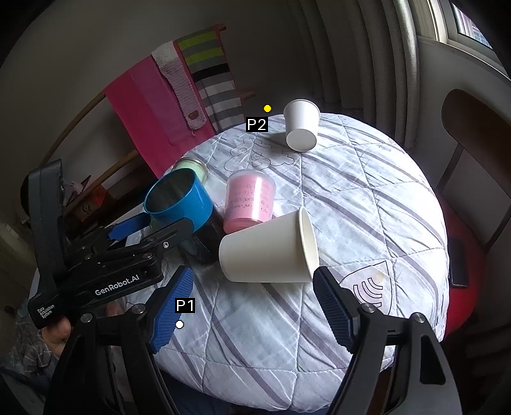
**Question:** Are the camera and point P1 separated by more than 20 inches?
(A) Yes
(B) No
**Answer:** B

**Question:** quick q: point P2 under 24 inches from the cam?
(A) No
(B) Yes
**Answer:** A

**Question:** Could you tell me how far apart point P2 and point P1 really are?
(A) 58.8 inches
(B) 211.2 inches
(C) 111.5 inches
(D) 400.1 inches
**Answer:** A

